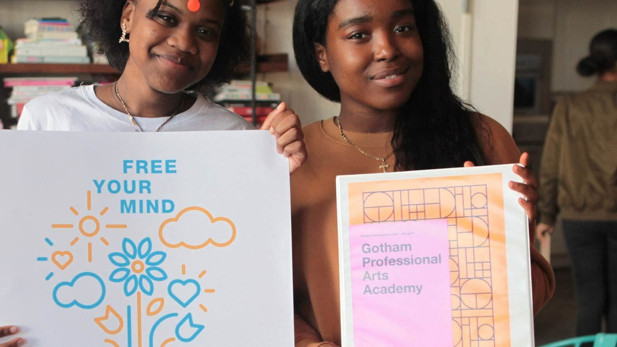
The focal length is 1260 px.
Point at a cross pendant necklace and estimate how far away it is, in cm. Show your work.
Location: (362, 150)
Opposite edges: (334, 121), (388, 167)
Apparent size = sqrt((388 - 334)^2 + (167 - 121)^2) = 71 px
Real size ≈ 10.1 cm
Distance = focal length * real size / apparent size = 1260 * 10.1 / 71 = 179.2 cm
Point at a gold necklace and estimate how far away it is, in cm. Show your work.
Location: (134, 120)
Opposite edges: (117, 100), (172, 118)
Apparent size = sqrt((172 - 117)^2 + (118 - 100)^2) = 58 px
Real size ≈ 8.7 cm
Distance = focal length * real size / apparent size = 1260 * 8.7 / 58 = 189.0 cm
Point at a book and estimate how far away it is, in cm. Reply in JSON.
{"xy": [436, 274], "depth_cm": 165.5}
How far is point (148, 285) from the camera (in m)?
1.694
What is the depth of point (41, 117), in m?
1.869
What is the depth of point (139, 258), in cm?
169.5
